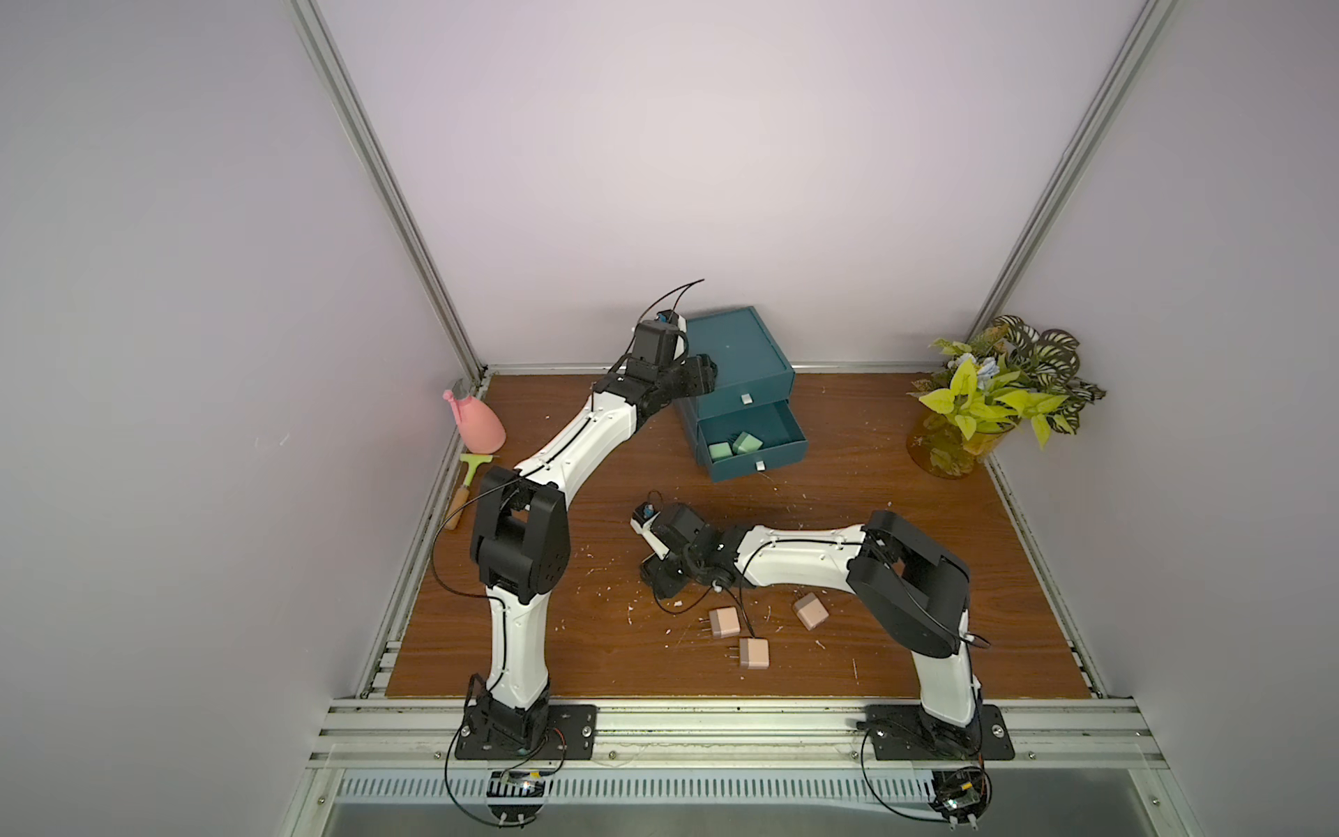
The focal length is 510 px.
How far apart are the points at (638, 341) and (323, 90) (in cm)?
62.8
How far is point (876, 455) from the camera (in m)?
1.071
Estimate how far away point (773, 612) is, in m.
0.865
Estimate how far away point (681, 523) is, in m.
0.709
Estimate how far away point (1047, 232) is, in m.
0.951
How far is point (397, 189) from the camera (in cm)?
91.7
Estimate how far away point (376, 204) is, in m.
0.905
